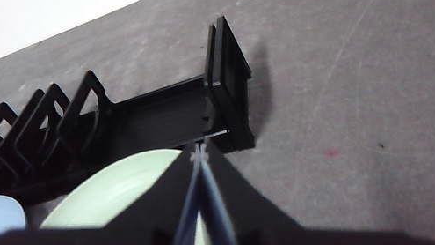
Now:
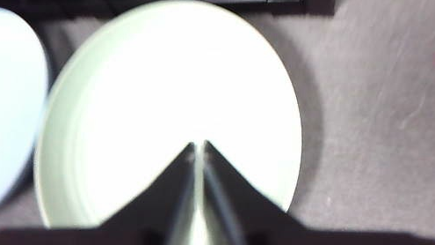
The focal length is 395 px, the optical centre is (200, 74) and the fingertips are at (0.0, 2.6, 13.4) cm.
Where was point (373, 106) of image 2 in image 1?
[291, 195]
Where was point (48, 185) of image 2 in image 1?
out of view
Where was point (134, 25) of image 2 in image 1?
[109, 172]
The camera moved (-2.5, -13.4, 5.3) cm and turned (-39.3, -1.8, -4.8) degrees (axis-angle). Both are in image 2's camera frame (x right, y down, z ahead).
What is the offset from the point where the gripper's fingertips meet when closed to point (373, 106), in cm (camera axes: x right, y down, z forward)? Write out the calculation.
Same point in image 1: (291, 195)
Lens distortion: small
Without the rotation = (291, 195) rotated by (39.3, 1.8, 4.8) degrees = (308, -79)
Parallax in y = -79 - 106 = -185 px
Pixels from centre = -79 - 74 = -153 px
Depth = (focal length * move down - pixels from centre * move ahead) / parallax = (395 * (-13.4) - (-153) * 5.3) / (-185) = (-5293 - (-810.9)) / (-185) = -4482.1 / (-185) = 24.2 cm
Right of the camera = (x - centre x) * depth / focal length = (373 - 200) * 24.2 / 395 = 10.6 cm
Down from the camera = (y - centre y) * depth / focal length = (106 - 74) * 24.2 / 395 = 2.0 cm
Offset = (right, down, depth) - fingertips = (10.6, 2.0, 24.2) - (0.0, 2.6, 13.4) = (10.6, -0.6, 10.8) cm
Between the fingers? no
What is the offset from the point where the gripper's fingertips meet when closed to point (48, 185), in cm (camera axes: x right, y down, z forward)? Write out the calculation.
Same point in image 1: out of view, so can't triangulate
Depth by eye ~ 28.4 cm
Right of the camera ~ -10.8 cm
Down from the camera ~ 7.9 cm
Offset = (right, down, depth) - fingertips = (-10.8, 7.9, 28.4) - (0.0, 2.6, 13.4) = (-10.8, 5.3, 15.0) cm
Between the fingers? no
